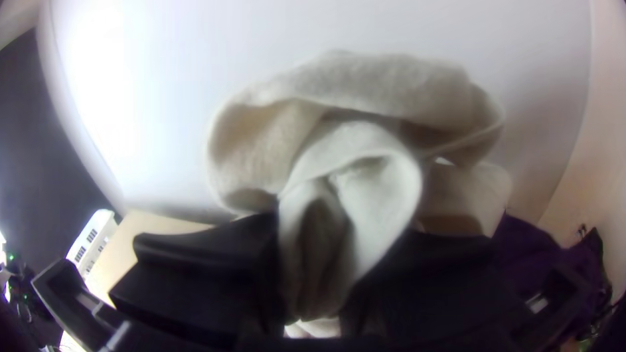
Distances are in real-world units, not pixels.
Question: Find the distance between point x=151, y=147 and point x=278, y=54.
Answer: approx 21.0 in

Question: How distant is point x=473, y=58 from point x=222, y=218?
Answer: I'd say 32.0 in.

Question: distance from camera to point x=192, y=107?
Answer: Somewhere near 17.9 in.

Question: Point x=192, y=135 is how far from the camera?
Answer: It's 20.1 in away.

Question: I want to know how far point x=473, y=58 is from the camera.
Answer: It's 10.7 in away.

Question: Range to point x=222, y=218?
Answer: Estimated at 28.8 in.

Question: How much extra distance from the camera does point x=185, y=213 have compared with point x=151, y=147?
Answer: By about 8.0 in.

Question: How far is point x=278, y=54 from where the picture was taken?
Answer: Maybe 13.5 in.

